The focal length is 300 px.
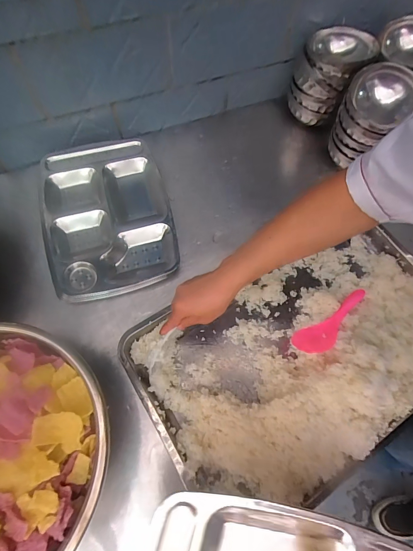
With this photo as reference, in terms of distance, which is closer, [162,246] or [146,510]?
[146,510]

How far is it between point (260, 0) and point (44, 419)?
80.9 centimetres

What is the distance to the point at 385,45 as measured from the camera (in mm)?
690

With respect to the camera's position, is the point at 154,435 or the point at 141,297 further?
the point at 141,297

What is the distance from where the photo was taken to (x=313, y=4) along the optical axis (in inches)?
24.89

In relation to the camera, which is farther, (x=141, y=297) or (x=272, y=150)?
(x=272, y=150)

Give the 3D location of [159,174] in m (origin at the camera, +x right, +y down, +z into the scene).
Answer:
(-0.109, -0.234, 0.695)

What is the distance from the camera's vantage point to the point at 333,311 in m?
0.591

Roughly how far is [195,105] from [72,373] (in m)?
0.655

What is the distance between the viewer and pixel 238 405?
515 millimetres

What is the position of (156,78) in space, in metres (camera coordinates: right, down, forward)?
(-0.106, -0.420, 0.637)

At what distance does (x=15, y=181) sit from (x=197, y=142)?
0.447m

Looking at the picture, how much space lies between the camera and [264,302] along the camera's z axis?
0.615m

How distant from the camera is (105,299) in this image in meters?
0.602

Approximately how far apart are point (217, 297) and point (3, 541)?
388 millimetres

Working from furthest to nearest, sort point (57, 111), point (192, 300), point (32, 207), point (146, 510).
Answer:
point (32, 207), point (57, 111), point (146, 510), point (192, 300)

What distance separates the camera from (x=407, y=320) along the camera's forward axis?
56.5 centimetres

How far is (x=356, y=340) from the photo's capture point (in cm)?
52.4

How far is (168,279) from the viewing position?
0.634 m

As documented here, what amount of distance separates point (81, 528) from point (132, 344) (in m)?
0.270

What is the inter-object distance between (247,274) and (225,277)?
0.031 metres

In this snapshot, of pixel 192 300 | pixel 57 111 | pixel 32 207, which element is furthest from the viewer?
pixel 32 207

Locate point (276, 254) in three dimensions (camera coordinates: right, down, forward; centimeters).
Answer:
(9.3, -2.8, 39.5)
